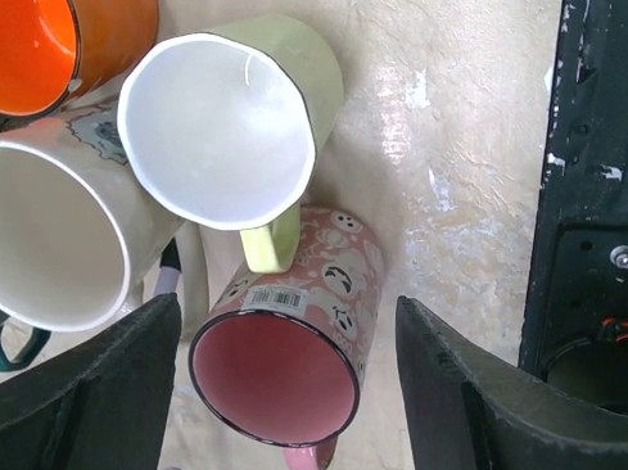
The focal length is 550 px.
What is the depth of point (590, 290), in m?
0.328
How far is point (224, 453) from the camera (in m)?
0.483
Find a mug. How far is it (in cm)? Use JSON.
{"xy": [230, 99], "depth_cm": 25.0}
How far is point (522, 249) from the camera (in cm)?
33.4
